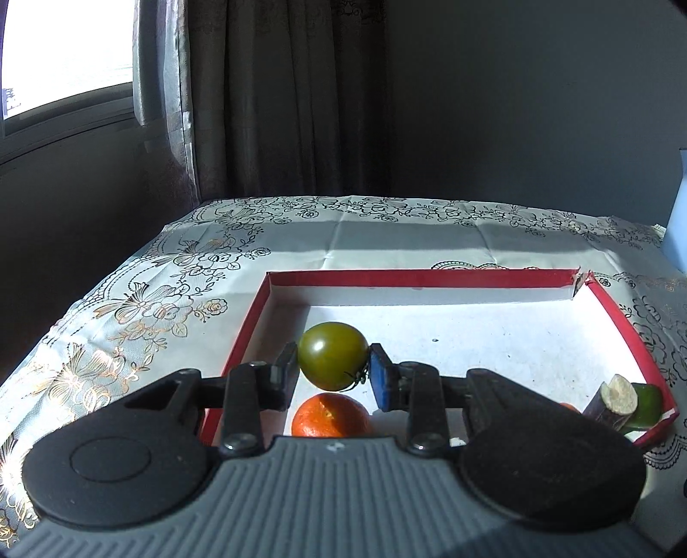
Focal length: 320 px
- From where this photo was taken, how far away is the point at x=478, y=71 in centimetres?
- It's roughly 90.5cm from the lens.
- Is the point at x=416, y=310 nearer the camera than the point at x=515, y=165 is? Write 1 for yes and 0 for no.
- 1
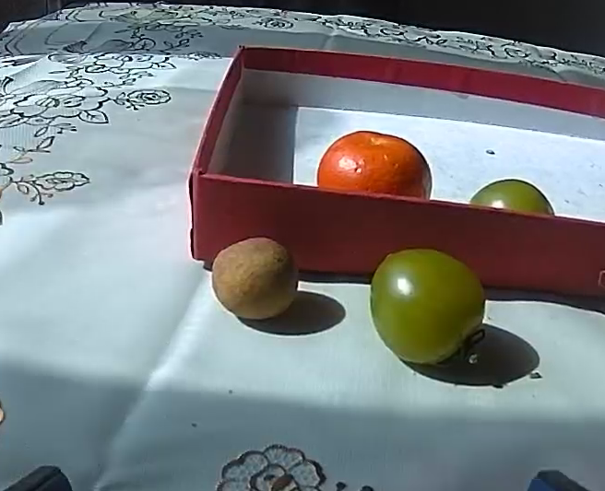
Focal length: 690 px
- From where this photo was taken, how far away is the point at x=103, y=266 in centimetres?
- It's roughly 23.6cm from the lens.
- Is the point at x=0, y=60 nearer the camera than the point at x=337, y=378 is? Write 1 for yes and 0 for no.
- 0
